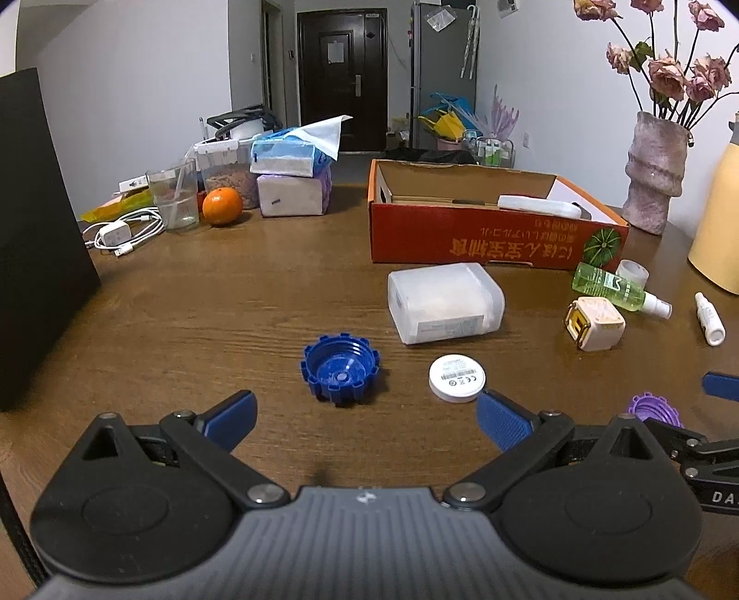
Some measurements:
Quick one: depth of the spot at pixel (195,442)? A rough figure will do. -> It's about 3 in away.
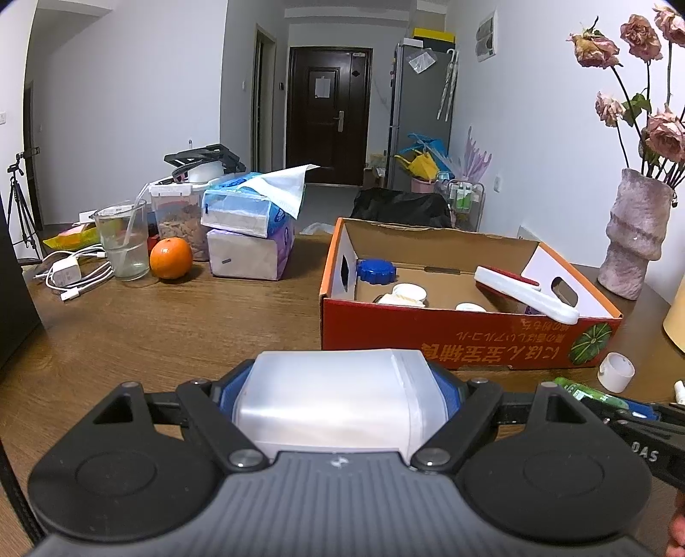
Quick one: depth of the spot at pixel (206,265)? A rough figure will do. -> It's about 18 in away.
